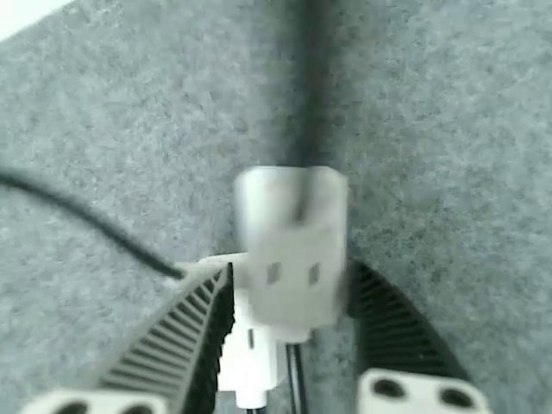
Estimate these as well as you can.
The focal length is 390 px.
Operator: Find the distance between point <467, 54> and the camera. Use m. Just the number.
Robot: 0.140
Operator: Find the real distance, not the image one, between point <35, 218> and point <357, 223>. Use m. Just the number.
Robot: 0.145
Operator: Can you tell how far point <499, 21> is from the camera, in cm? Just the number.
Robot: 13.7
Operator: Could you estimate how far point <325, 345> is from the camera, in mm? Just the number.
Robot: 141
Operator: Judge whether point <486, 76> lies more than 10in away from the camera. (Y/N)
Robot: N
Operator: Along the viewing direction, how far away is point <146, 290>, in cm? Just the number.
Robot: 17.0
